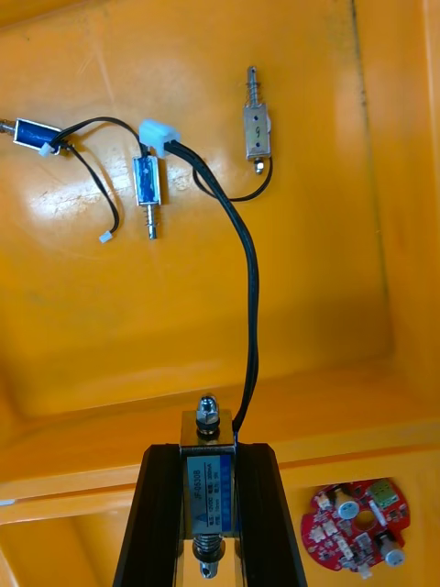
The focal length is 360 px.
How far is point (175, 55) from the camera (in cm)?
21.8
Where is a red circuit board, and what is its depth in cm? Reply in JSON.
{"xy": [315, 530], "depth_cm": 28.8}
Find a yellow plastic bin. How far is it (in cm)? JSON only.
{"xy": [346, 237], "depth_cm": 24.1}
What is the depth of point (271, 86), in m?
0.219
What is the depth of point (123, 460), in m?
0.228
